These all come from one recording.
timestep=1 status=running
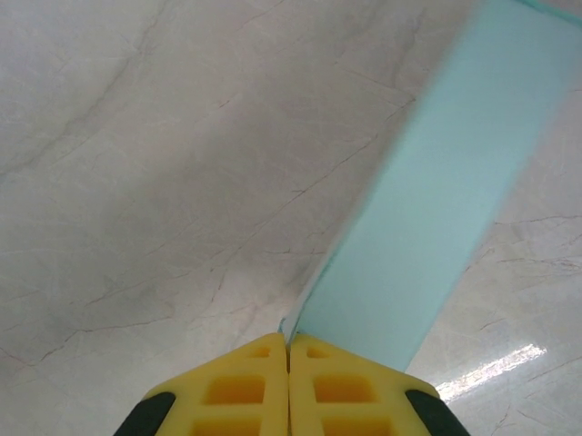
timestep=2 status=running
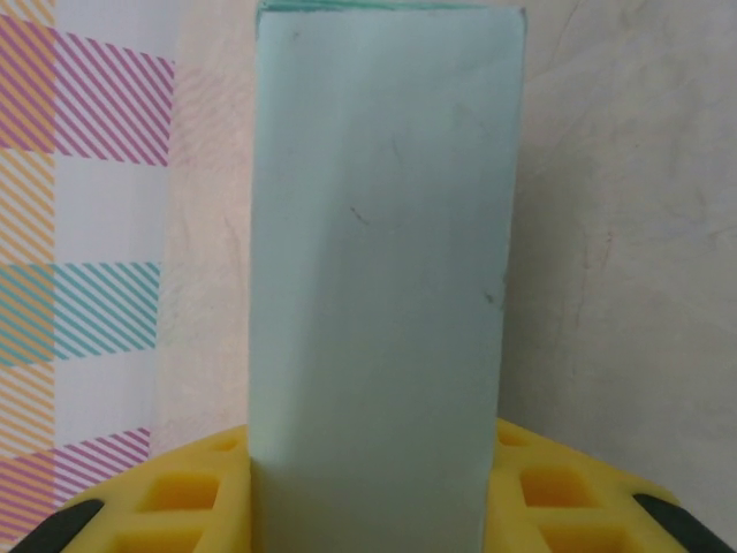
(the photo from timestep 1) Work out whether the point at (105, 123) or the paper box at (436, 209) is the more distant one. The point at (105, 123) lies farther out.
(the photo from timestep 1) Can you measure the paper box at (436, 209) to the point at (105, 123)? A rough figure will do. About 221mm.
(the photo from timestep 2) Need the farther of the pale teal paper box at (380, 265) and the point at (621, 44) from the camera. My answer is the point at (621, 44).
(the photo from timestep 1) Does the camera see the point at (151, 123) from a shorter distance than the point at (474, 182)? no
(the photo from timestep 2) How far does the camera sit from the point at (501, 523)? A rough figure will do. That's 58mm.
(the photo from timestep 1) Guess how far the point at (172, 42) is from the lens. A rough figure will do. Looks like 248mm.
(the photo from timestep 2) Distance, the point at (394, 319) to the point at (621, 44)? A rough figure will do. About 113mm apart.
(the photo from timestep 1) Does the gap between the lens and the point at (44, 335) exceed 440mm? no
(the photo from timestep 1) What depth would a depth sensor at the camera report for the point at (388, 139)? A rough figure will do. Roughly 233mm.
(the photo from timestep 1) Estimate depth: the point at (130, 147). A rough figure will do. Depth: 238mm.
